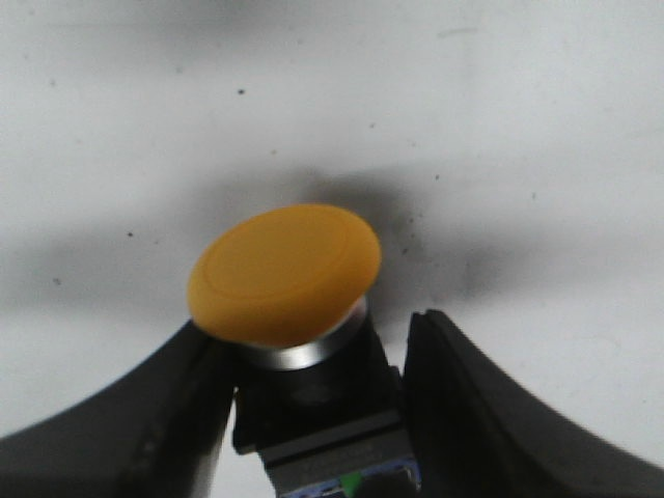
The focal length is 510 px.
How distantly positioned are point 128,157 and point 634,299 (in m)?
0.148

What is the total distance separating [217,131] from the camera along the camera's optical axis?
0.115 meters

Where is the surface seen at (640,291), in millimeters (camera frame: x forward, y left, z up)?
(155, -93, -20)

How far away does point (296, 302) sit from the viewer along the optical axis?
9.3cm

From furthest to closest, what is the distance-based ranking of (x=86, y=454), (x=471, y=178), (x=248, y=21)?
(x=471, y=178)
(x=248, y=21)
(x=86, y=454)

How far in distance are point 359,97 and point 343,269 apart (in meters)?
0.043

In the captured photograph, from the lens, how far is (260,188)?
12.2cm

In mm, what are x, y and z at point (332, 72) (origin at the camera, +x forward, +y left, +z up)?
(114, 0, 34)

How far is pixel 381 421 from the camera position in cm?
10.8

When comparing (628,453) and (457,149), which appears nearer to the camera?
(628,453)

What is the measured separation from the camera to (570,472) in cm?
6.3

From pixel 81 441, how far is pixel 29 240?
0.070 meters

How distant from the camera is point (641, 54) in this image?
0.124 metres

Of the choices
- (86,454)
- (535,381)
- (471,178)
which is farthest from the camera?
(535,381)

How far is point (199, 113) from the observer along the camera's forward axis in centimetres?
11.3

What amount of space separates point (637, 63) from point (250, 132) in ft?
0.313

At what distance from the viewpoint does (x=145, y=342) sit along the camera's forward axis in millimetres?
134

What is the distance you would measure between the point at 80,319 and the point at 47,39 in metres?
0.066

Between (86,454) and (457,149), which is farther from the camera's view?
(457,149)

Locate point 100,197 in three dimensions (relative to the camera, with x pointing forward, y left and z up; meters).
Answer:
(0.117, 0.053, 0.006)

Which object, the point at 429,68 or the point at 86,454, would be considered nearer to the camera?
the point at 86,454

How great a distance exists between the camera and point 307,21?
109mm

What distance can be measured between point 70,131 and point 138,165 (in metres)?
0.015
